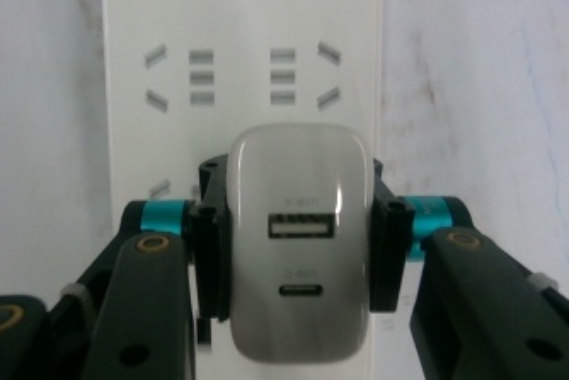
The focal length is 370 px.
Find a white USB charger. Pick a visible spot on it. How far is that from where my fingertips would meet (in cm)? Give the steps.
Where the fingertips would meet: at (286, 225), depth ≈ 11.2 cm
White USB charger: at (298, 251), depth ≈ 8.5 cm
Forward = object depth − fingertip depth = 8.5 − 11.2 = -2.7 cm
Right of the fingertips ≈ 0.1 cm
Down from the fingertips ≈ 0.4 cm
Straight-line distance = √(forward² + right² + down²) = √((-2.7)² + 0.1² + 0.4²) = 2.7 cm
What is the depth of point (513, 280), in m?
0.060
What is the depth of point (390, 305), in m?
0.089
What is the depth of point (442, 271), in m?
0.066
